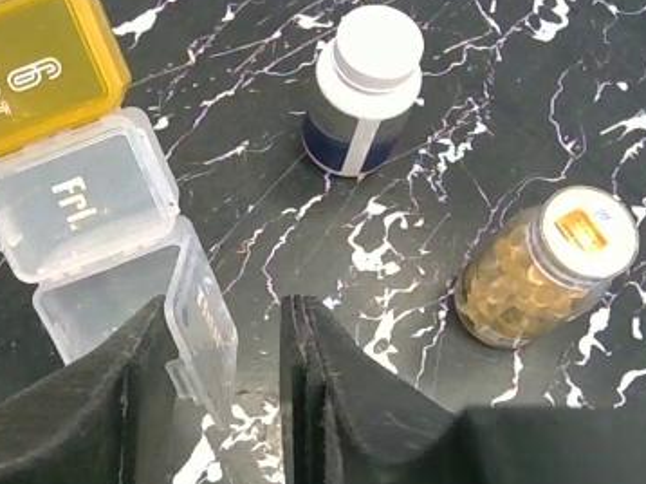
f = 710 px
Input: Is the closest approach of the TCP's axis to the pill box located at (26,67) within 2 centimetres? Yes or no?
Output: no
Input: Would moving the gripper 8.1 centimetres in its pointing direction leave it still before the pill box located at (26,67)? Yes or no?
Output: no
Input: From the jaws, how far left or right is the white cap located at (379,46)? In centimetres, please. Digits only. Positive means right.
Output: +6.1
